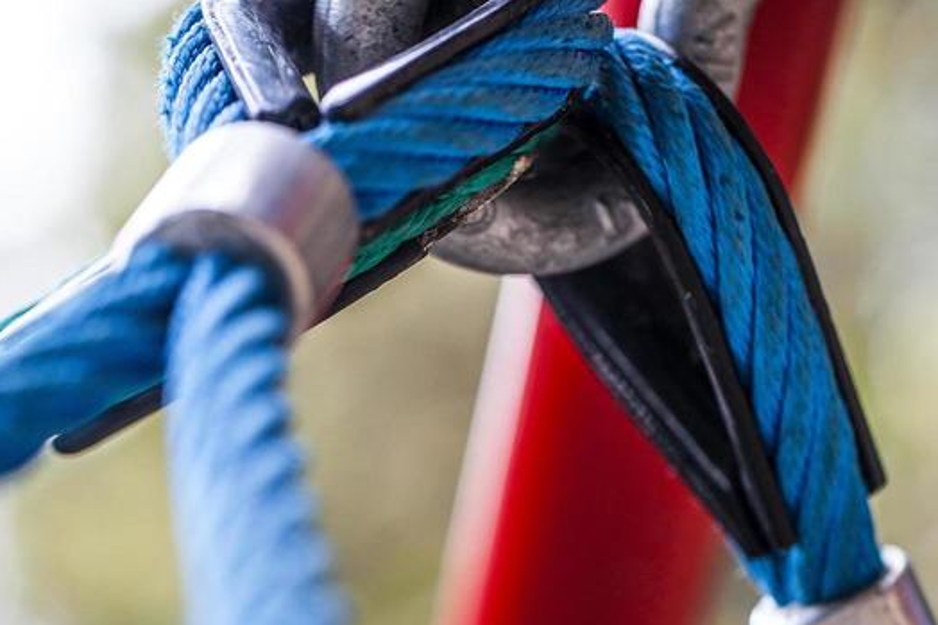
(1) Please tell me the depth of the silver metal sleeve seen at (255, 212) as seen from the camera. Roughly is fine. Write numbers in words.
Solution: three hundred thirty-nine millimetres
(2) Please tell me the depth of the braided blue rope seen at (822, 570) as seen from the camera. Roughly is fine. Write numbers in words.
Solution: four hundred fourteen millimetres
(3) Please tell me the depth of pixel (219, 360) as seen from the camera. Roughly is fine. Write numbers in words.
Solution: three hundred twenty-eight millimetres
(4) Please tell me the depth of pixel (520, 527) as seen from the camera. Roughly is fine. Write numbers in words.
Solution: five hundred forty-five millimetres
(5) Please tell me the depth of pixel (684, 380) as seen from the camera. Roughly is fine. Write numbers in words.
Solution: four hundred fifteen millimetres
